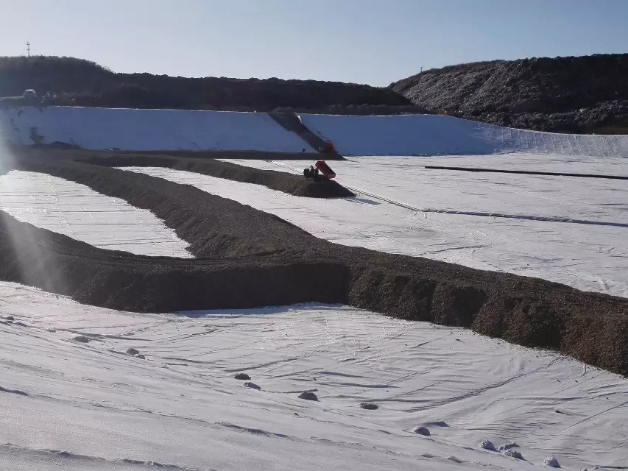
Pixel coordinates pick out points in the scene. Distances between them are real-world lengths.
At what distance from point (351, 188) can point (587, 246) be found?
12303mm

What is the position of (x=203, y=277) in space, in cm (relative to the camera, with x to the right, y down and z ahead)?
(-201, 76, 1418)

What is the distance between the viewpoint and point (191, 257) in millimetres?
16793

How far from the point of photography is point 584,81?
62537 millimetres

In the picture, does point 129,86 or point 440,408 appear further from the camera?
point 129,86

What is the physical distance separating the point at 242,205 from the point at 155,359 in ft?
41.7

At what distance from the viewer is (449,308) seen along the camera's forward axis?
12523 mm

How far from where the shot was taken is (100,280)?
14334 mm

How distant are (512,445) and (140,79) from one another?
6250 cm

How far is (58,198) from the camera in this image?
26.0 metres

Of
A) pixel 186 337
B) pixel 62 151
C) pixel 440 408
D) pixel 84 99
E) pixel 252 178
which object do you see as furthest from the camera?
pixel 84 99

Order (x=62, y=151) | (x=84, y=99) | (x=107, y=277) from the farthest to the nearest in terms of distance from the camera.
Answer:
1. (x=84, y=99)
2. (x=62, y=151)
3. (x=107, y=277)

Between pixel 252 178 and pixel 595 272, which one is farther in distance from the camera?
pixel 252 178

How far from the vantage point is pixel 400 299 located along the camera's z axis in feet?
43.3

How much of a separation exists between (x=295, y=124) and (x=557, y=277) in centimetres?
3812

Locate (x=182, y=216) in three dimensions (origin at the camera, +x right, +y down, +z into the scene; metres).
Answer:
(-3.65, -0.52, 21.54)

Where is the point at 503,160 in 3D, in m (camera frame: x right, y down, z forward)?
(10.09, -3.99, 40.54)

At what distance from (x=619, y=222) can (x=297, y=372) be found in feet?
43.5

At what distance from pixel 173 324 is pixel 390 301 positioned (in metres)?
3.69

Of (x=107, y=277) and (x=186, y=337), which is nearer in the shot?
(x=186, y=337)

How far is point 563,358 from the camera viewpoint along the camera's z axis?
10.5 metres

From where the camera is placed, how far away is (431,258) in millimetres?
15968

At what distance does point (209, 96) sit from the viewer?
64.8 meters
